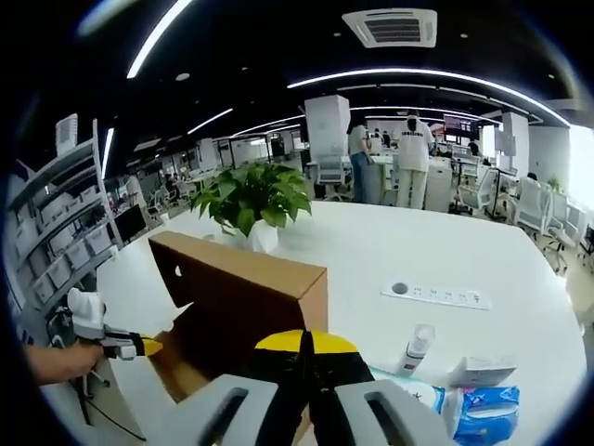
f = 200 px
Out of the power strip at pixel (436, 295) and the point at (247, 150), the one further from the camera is the point at (247, 150).
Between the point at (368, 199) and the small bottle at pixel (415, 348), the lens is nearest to the small bottle at pixel (415, 348).
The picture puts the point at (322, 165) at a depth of 10 feet.
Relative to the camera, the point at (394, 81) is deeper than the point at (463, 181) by 3 feet.
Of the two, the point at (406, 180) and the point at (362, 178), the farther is the point at (362, 178).
